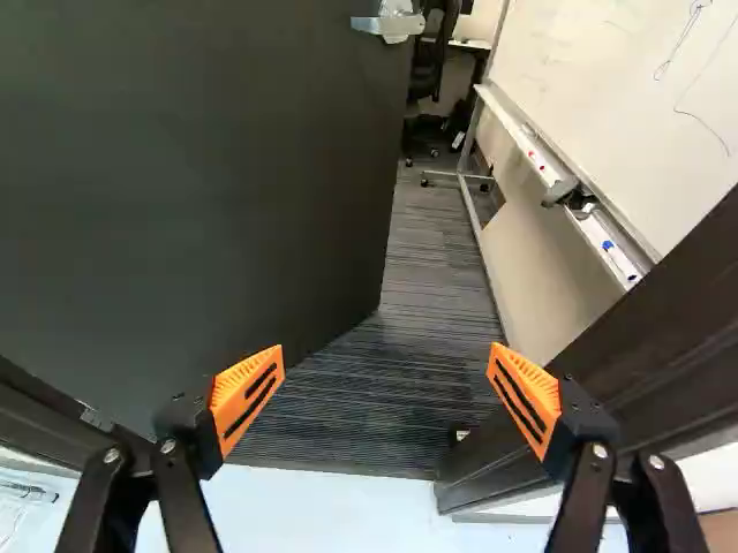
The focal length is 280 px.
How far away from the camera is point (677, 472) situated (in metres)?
0.092

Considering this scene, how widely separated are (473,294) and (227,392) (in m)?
1.423

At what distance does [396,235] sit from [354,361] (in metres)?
0.882

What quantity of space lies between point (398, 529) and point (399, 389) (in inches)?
16.47

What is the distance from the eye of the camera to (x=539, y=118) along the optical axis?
3.411 ft

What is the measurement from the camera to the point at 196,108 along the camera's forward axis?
0.458m

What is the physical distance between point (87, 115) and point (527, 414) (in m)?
0.630

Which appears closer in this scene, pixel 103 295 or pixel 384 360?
pixel 103 295

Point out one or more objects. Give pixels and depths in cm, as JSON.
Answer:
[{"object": "whiteboard", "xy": [600, 93], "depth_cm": 74.1}, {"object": "office chair", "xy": [432, 52], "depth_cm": 191.9}]

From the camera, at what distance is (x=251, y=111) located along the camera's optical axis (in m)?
0.521

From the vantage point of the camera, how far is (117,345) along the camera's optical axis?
59.6cm

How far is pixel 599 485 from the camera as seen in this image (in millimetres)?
90

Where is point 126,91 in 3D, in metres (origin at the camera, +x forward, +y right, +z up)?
(0.388, -0.369, 0.289)

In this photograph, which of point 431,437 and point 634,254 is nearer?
point 634,254

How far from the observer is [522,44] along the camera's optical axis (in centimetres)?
121.8

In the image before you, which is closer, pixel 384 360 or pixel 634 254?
pixel 634 254

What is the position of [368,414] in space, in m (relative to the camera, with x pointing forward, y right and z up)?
(1.005, -0.040, -0.459)

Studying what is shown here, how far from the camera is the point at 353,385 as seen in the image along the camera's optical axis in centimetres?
106.9
